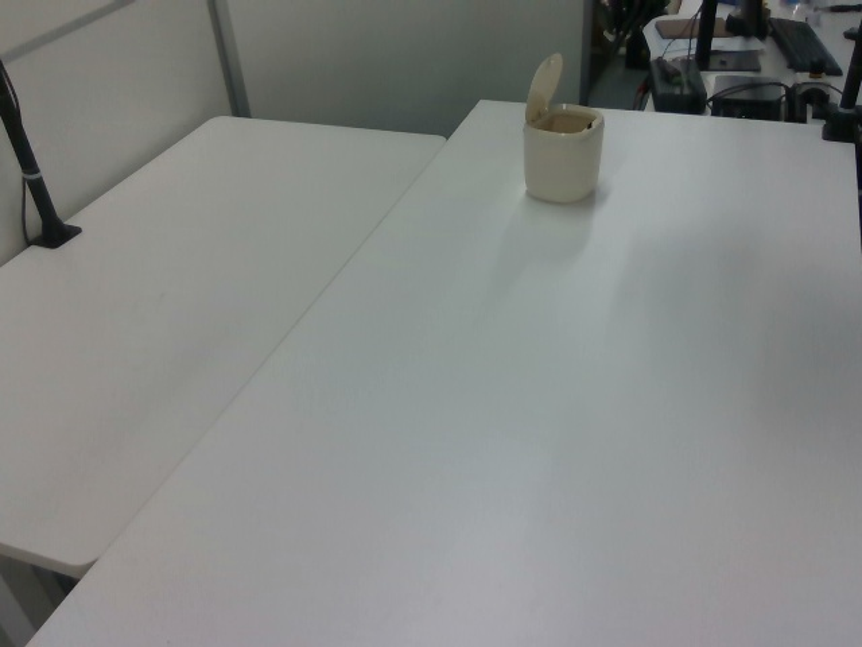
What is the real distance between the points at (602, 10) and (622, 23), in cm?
4.9
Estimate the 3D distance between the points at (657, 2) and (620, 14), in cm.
7.1
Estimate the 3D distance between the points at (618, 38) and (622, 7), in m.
0.058
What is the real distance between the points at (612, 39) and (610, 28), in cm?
3.2
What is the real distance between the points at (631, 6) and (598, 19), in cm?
4.9
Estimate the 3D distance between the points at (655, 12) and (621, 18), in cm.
5.9
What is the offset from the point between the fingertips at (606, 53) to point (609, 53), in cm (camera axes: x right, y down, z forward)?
0.0, 0.6, -1.7
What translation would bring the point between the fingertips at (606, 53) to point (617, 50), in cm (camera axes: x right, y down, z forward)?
1.3, 0.0, -1.3
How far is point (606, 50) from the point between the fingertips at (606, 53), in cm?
1.9
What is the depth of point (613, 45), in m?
1.211
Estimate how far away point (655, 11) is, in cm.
119.4
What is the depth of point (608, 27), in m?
1.170
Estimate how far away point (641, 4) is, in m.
1.166
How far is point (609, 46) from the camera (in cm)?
121.6
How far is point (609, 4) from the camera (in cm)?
114.3
